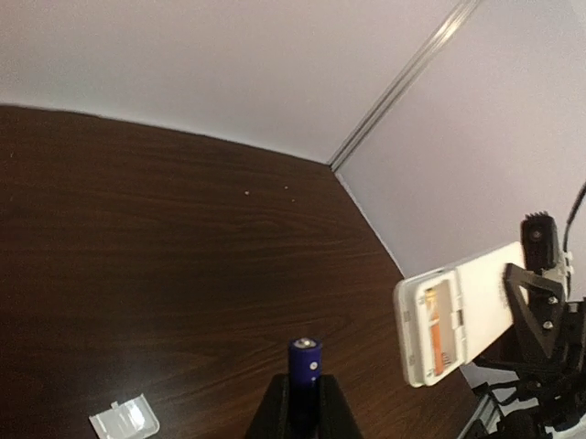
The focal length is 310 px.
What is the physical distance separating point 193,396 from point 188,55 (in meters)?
0.524

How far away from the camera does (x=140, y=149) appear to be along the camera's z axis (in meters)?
0.434

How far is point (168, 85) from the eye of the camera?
49.0cm

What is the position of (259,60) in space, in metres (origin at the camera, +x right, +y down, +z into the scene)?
(-0.080, -0.327, 0.537)

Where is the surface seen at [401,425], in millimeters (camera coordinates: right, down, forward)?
(150, 294, 378)

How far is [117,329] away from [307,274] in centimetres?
29.7

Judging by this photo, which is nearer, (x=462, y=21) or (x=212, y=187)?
(x=212, y=187)

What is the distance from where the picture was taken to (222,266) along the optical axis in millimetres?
391

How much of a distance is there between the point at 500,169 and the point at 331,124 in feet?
1.409

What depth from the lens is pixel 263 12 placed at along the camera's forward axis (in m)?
0.458

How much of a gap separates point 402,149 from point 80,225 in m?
0.723

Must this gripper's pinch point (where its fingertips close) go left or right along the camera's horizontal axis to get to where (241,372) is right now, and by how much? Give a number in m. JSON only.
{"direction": "left", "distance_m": 0.066}

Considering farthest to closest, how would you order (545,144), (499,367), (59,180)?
(545,144) → (59,180) → (499,367)

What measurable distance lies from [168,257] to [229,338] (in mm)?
121

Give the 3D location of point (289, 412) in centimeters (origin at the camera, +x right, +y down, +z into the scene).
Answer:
(-0.3, 5.4, 8.0)

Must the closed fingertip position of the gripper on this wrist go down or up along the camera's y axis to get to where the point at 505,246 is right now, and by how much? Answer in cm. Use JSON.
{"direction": "up", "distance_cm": 4.1}

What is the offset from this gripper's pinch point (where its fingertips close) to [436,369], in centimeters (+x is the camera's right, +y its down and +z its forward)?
(6.4, 1.5, 3.5)

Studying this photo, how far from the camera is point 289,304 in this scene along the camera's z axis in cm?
41.9

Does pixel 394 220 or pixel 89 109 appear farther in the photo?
pixel 394 220

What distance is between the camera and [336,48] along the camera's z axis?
0.584 metres

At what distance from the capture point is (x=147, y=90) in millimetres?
476

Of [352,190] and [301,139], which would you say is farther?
[352,190]

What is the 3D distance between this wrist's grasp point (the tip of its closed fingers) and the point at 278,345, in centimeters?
28.4

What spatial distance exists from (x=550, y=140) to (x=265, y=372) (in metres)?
0.682

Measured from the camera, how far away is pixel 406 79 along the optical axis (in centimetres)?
72.4

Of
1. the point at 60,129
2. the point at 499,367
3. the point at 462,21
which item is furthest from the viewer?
the point at 462,21

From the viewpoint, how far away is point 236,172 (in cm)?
55.2
